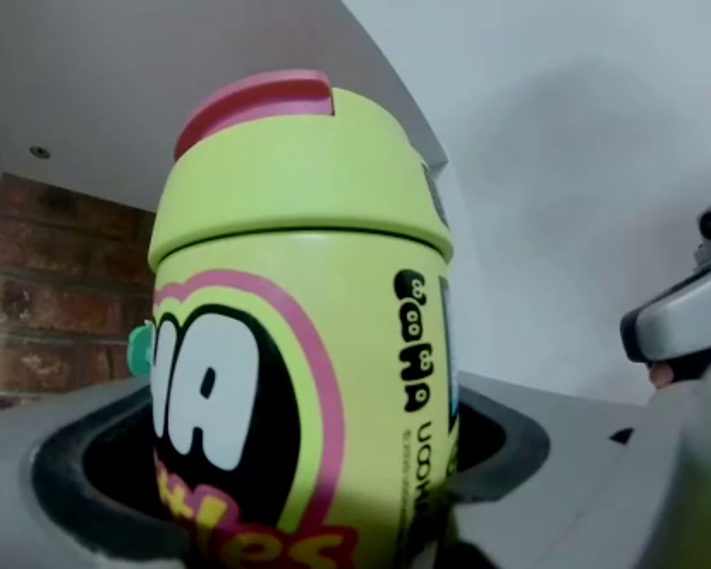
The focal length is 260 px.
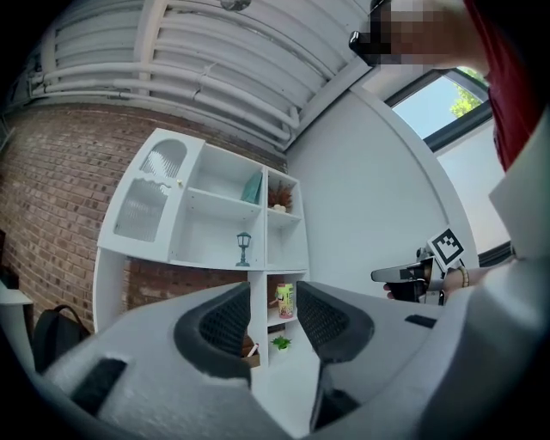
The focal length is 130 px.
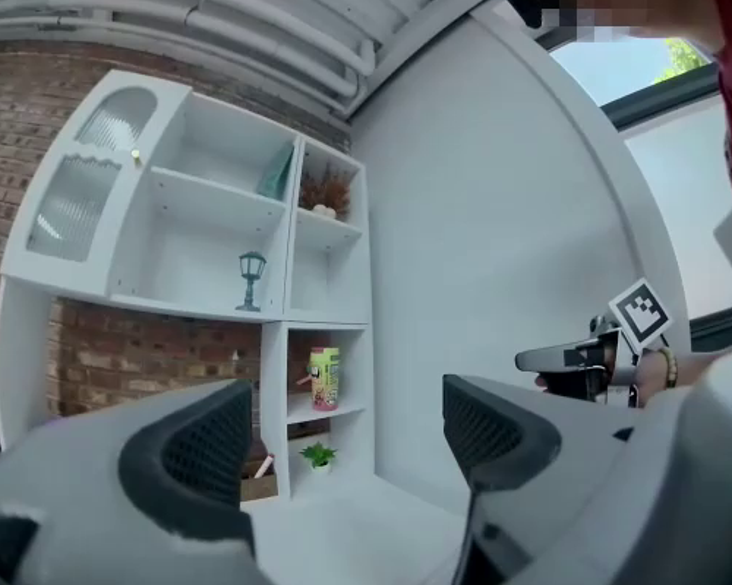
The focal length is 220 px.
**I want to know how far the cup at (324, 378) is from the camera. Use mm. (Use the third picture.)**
589

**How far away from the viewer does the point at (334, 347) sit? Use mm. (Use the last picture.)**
840

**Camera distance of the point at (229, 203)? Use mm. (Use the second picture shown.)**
638

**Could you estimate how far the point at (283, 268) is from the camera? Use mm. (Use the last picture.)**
561

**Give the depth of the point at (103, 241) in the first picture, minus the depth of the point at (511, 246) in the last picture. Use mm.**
-408

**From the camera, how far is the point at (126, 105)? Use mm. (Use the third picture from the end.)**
75

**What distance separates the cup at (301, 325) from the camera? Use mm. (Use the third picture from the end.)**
60

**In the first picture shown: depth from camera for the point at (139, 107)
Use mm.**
80

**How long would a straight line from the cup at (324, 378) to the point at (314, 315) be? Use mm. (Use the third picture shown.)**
177

